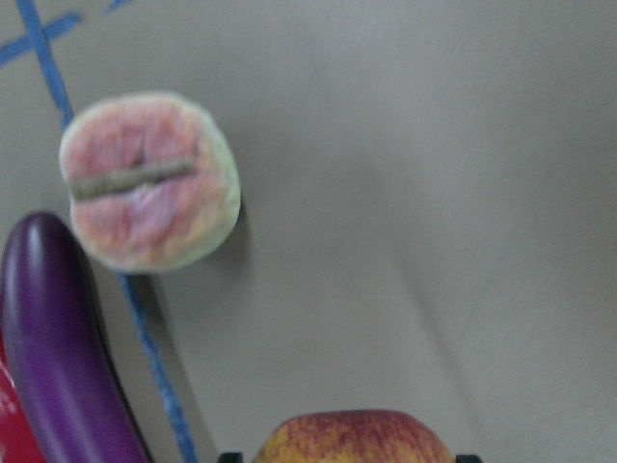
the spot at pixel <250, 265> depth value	23.7 cm.
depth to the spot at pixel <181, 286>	24.1 cm.
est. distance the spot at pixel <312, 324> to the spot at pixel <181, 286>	7.4 cm.
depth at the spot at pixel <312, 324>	23.3 cm.
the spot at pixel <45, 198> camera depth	25.0 cm.
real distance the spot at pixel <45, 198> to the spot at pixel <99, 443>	13.4 cm.
